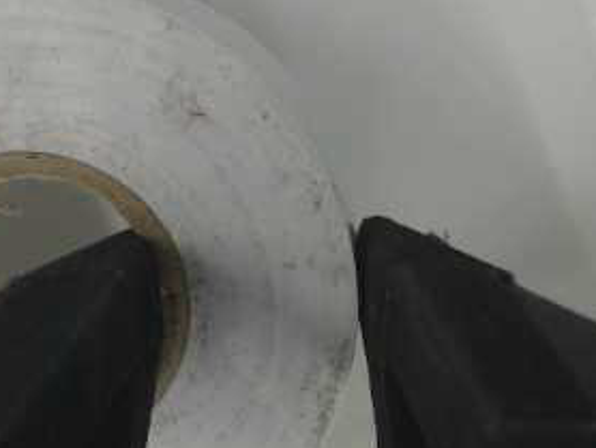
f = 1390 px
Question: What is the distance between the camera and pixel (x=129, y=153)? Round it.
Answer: 14 cm

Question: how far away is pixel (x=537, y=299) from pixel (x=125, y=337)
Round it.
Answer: 4 cm

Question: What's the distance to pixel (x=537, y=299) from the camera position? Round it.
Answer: 13 cm

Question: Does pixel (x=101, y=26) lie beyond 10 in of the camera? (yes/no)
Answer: no

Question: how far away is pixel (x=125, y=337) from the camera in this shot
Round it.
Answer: 14 cm

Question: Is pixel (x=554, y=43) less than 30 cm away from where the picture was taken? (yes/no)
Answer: yes

